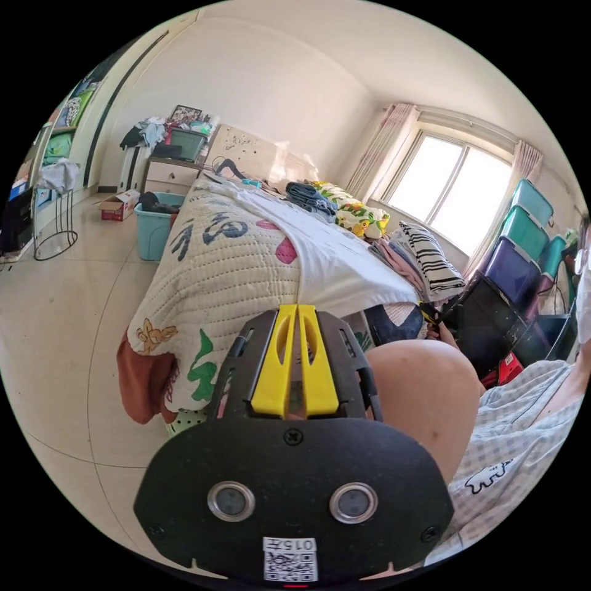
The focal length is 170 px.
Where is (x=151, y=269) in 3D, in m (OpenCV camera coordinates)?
(-0.770, -0.169, 0.716)

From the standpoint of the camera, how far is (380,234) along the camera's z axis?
1.589 metres

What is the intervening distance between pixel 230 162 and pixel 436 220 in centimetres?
244.6

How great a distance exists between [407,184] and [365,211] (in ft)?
4.088

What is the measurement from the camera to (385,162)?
5.694 ft

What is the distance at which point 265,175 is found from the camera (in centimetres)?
195.6

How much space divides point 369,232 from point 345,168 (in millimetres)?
1544

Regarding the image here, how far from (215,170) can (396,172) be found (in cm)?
243.2

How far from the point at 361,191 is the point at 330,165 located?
789 millimetres

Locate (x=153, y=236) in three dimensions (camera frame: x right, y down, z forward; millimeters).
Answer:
(-724, -325, 658)

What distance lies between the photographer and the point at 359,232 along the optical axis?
1507 mm

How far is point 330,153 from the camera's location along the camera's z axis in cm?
214.1

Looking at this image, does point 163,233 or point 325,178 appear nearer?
point 163,233

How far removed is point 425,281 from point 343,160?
272.0cm

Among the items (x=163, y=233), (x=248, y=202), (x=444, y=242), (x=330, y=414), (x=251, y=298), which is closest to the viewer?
(x=330, y=414)

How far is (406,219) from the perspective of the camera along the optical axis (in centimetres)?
178.7

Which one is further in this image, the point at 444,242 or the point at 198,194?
the point at 444,242

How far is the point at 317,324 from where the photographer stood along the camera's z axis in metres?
0.102

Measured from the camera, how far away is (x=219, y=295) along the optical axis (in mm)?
154

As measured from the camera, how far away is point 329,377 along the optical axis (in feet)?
0.234

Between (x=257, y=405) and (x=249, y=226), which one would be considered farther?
(x=249, y=226)

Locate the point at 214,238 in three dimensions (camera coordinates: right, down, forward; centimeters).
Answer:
(-8.8, -6.7, 16.6)

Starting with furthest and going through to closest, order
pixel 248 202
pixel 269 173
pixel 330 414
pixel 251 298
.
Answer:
pixel 269 173 → pixel 248 202 → pixel 251 298 → pixel 330 414
